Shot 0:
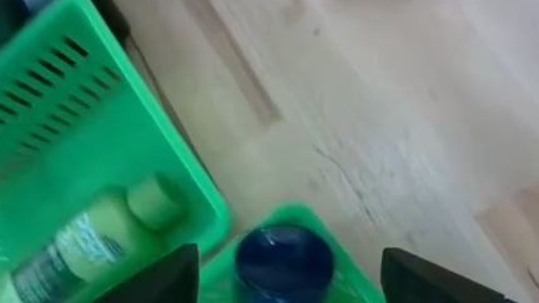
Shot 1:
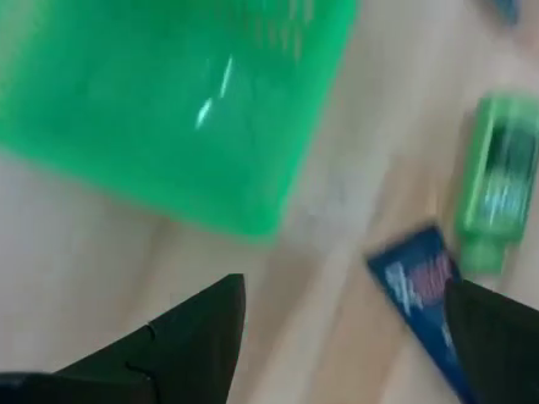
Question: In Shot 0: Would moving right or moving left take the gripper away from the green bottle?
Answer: right

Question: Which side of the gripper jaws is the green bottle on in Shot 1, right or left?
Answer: right

